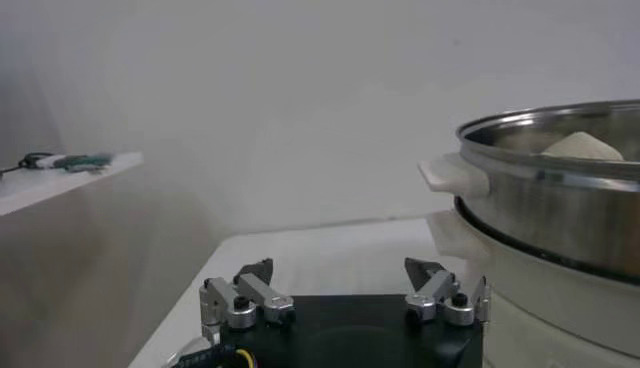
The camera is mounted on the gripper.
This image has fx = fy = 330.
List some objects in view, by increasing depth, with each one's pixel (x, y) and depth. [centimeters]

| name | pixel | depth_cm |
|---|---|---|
| stainless steel steamer pot | [582, 215] | 19.6 |
| white wall shelf | [19, 189] | 39.1 |

